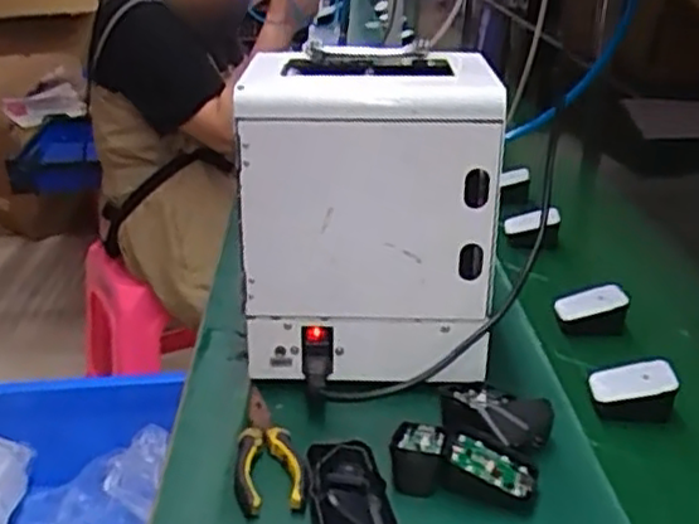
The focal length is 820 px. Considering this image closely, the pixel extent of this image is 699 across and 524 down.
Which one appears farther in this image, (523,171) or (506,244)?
(523,171)

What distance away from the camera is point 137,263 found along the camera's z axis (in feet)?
5.117

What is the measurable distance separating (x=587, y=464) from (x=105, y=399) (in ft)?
1.918

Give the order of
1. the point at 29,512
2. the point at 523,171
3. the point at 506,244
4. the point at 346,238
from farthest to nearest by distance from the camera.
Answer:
the point at 523,171 → the point at 506,244 → the point at 29,512 → the point at 346,238

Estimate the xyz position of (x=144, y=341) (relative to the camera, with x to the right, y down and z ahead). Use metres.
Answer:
(-0.402, 0.156, 1.591)

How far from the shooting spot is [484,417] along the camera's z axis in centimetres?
64.7

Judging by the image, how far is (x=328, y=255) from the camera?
2.229 feet

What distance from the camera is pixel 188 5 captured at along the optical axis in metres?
1.394

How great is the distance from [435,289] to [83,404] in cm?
50.9

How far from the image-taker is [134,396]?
0.979 metres

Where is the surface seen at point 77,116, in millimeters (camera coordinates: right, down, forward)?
(-919, -492, 2742)

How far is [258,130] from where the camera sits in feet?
2.108

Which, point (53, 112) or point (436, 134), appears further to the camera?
point (53, 112)

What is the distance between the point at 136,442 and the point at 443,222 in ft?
1.421

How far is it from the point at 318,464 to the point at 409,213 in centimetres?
20.9

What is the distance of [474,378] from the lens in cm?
72.4

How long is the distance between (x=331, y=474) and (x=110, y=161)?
103.3cm

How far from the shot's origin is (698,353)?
841mm

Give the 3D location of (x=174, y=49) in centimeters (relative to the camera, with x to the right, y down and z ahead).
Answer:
(-29.8, -36.1, 138.4)

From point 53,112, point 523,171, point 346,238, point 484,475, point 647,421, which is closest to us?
point 484,475

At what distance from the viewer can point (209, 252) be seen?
149.6 centimetres

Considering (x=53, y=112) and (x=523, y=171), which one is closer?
(x=523, y=171)

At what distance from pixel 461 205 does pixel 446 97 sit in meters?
0.090
